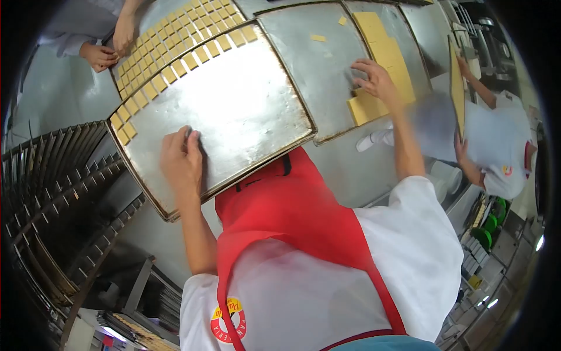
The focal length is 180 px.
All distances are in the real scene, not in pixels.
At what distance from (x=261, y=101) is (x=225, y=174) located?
18.3 centimetres

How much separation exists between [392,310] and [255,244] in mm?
210

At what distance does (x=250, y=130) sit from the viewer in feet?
1.272

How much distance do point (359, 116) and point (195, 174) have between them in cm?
47.9

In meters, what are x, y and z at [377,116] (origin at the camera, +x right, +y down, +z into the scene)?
(0.331, -0.209, 0.484)

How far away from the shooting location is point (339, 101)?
1.573 feet

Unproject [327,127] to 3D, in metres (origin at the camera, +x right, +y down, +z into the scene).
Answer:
(0.156, -0.158, 0.500)

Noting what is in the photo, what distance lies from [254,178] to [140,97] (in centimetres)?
36.7

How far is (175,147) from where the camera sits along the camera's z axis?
0.944 ft

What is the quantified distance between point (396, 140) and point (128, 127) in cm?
64.6

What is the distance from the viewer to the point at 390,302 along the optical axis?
133 millimetres

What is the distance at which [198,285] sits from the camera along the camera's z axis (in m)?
0.267

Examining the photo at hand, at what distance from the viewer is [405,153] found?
0.348 metres

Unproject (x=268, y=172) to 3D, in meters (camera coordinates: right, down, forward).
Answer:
(-0.018, -0.026, 0.519)

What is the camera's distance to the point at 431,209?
20.7 centimetres

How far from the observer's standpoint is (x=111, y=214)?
116.3cm

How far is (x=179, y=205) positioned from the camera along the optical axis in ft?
1.094
